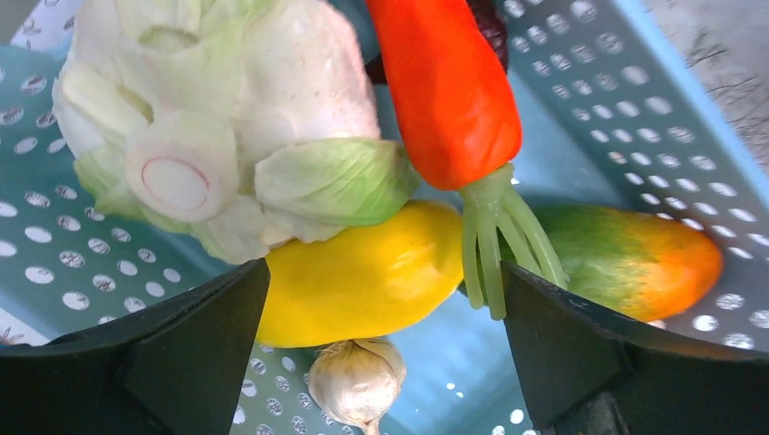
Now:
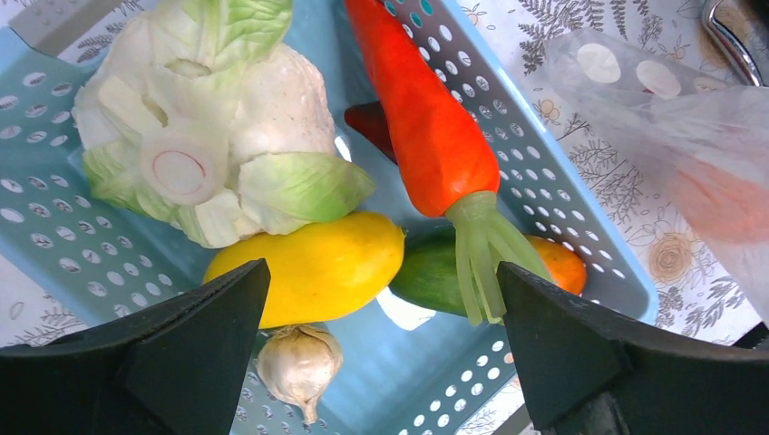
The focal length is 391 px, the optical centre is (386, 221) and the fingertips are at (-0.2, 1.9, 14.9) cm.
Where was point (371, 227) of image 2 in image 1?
[431, 226]
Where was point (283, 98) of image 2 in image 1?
[301, 66]
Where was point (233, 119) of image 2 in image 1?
[237, 103]
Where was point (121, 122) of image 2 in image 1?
[98, 123]
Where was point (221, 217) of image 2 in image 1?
[242, 231]
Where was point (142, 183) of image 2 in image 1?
[138, 199]
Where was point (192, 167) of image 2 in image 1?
[190, 175]
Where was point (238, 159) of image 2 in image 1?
[251, 156]
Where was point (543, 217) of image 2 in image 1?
[657, 187]
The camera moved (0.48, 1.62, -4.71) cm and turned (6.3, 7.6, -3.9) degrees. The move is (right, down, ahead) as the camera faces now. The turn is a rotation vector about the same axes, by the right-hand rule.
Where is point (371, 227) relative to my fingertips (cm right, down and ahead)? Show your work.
Match in image 1: (431, 226)
Lens distortion: small
With the camera's turn undone = (431, 226) rotated by (-6.3, -7.6, 3.9) degrees = (377, 270)
Parallax in y = 270 - 227 = 43 px
Pixels from centre = 270 - 221 = 49 px
Depth = (focal length × move down - pixels from centre × move ahead) / parallax = (391 × 1.62 - 49 × (-4.71)) / 43 = (633.42 - (-230.79)) / 43 = 864.21 / 43 = 20.1 cm
Right of the camera = (x - centre x) × depth / focal length = (371 - 386) × 20.1 / 391 = -0.8 cm
Down from the camera = (y - centre y) × depth / focal length = (227 - 221) × 20.1 / 391 = 0.3 cm
Offset = (right, down, depth) - fingertips = (-0.8, 0.3, 20.1) - (-0.2, 1.9, 14.9) = (-0.6, -1.6, 5.2) cm
Between the fingers? no
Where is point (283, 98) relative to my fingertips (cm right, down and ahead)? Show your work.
Match in image 1: (301, 66)
Lens distortion: small
With the camera's turn undone = (301, 66) rotated by (-6.3, -7.6, 3.9) degrees = (259, 102)
Parallax in x = 259 - 283 = -24 px
Pixels from centre = 259 - 386 = -127 px
Depth = (focal length × move right - pixels from centre × move ahead) / parallax = (391 × 0.48 - (-127) × (-4.71)) / (-24) = (187.68 - 598.17) / (-24) = -410.49 / (-24) = 17.1 cm
Right of the camera = (x - centre x) × depth / focal length = (283 - 386) × 17.1 / 391 = -4.5 cm
Down from the camera = (y - centre y) × depth / focal length = (98 - 221) × 17.1 / 391 = -5.4 cm
Offset = (right, down, depth) - fingertips = (-4.5, -5.4, 17.1) - (-0.2, 1.9, 14.9) = (-4.3, -7.3, 2.2) cm
Between the fingers? no
